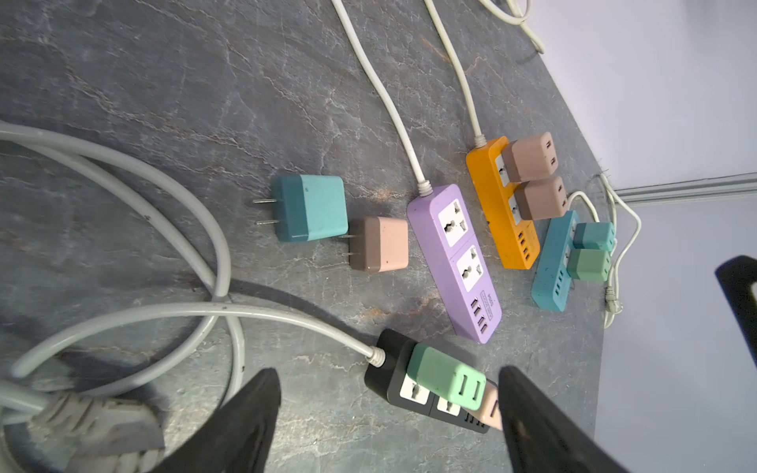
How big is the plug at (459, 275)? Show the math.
Physical size ≈ 15.9 cm
Edge pixels: (430, 194), (483, 343)
Size in pixels = √((483 − 430)² + (343 − 194)²) = 158 px
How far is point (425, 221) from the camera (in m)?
0.25
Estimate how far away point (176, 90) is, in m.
0.16
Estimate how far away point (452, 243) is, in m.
0.26
